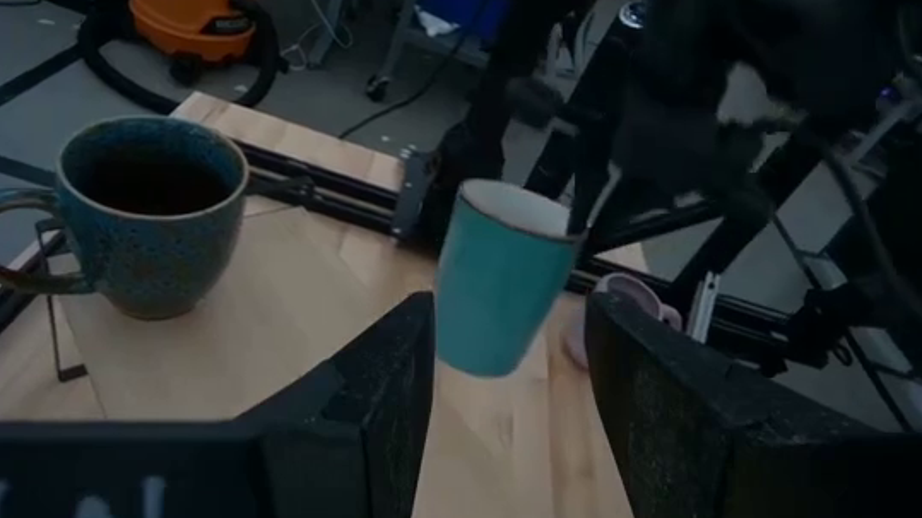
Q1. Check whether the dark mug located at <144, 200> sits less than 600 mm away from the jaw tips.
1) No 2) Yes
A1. 2

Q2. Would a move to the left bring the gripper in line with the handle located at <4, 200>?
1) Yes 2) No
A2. 1

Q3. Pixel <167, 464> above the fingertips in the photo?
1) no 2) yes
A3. 1

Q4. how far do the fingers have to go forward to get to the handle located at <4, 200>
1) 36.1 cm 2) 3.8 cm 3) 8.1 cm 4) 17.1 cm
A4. 4

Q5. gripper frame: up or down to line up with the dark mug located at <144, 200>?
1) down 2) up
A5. 1

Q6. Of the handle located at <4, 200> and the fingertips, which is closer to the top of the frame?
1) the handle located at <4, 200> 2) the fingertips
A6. 1

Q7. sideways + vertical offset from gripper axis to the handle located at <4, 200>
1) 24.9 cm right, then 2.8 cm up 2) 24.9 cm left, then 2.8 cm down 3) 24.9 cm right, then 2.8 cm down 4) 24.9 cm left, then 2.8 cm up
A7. 2

